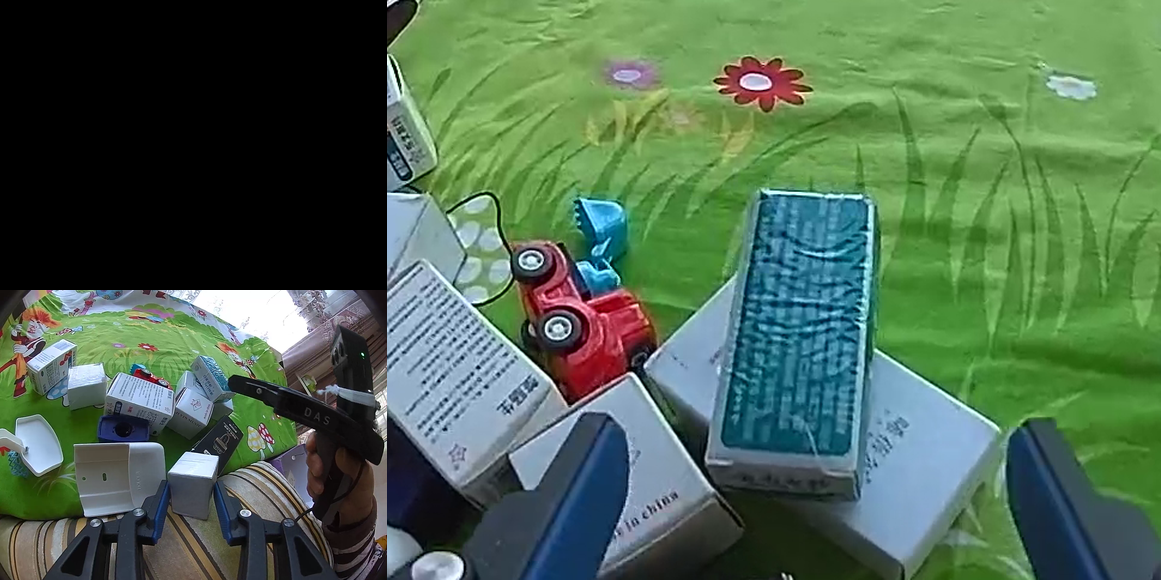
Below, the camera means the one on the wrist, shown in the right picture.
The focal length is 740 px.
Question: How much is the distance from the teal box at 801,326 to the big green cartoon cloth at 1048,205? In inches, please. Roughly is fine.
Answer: ~5 in.

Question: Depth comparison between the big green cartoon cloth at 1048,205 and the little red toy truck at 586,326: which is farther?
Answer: The big green cartoon cloth.

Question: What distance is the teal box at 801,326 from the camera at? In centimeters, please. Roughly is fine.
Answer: ~16 cm.

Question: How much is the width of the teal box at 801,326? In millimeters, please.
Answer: ~32 mm.

